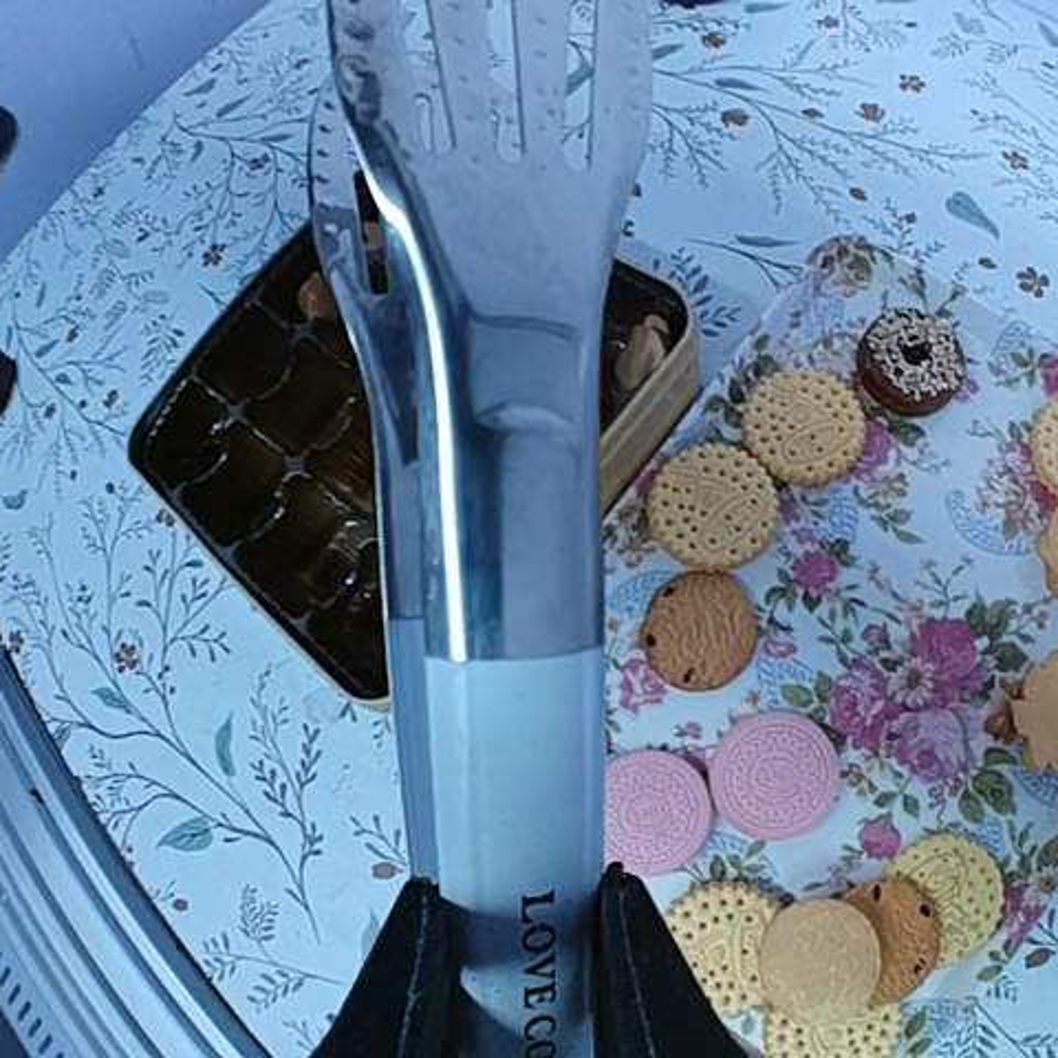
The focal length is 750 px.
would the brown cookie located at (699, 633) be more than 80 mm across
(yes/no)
No.
